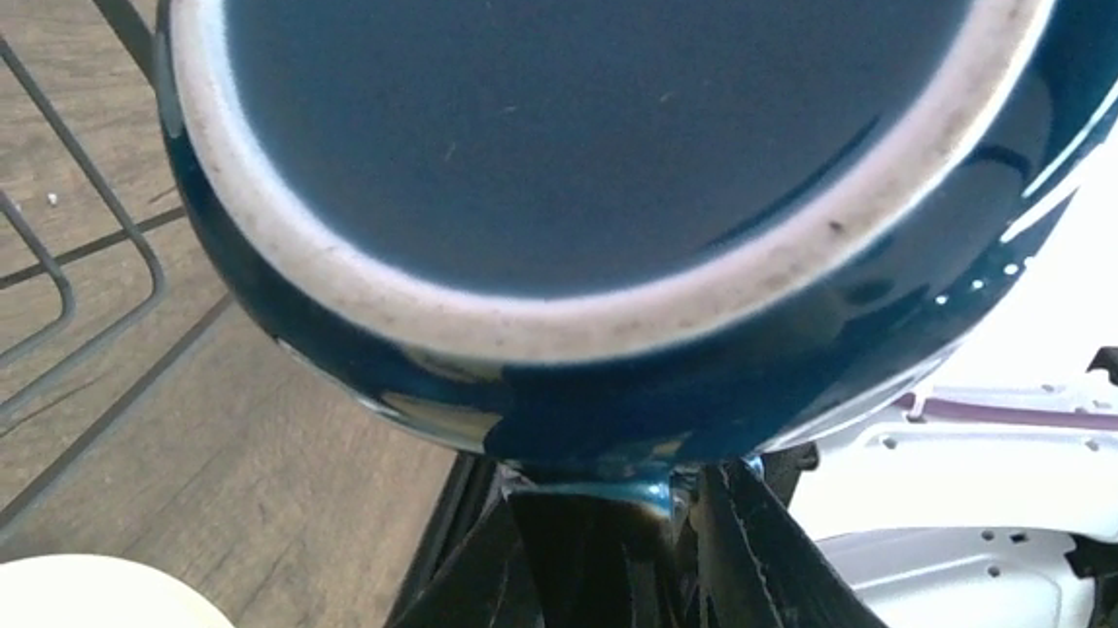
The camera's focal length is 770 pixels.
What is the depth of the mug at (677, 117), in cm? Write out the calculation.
Actual span ~ 9.5 cm
Endpoints: (160, 117), (1115, 117)
Span in the image = 1115 - 160 = 955 px
Depth = focal length * actual span / span in the image = 770 * 9.5 / 955 = 7.7 cm
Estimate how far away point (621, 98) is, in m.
0.074
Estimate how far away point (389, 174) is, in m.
0.075
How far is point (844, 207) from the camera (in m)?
0.066
